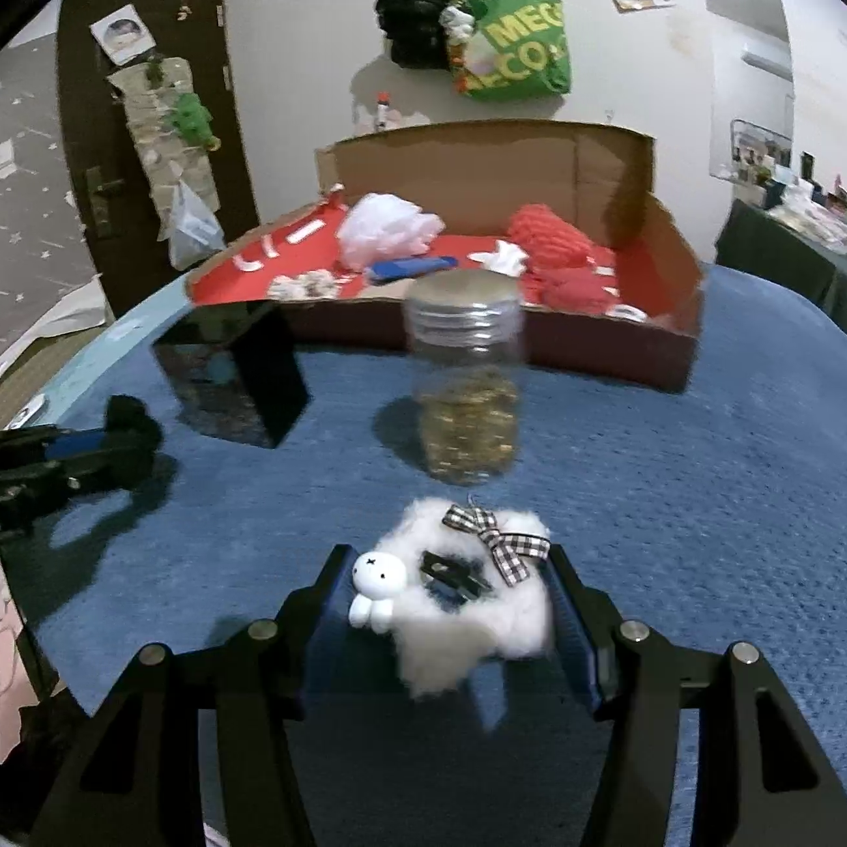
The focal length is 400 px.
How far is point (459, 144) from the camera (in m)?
0.331
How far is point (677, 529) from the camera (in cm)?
13.7
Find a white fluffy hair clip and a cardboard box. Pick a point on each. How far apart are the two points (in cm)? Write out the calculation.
White fluffy hair clip: pixel (440, 645), depth: about 9.2 cm
Cardboard box: pixel (472, 172), depth: about 35.2 cm
Gap across the image: about 35.0 cm
Depth gap = 35.2 - 9.2 = 26.0 cm
Straight-line distance = sqrt(gap across the image^2 + depth gap^2) = sqrt(35.0^2 + 26.0^2) = 43.6 cm
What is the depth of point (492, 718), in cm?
9.9
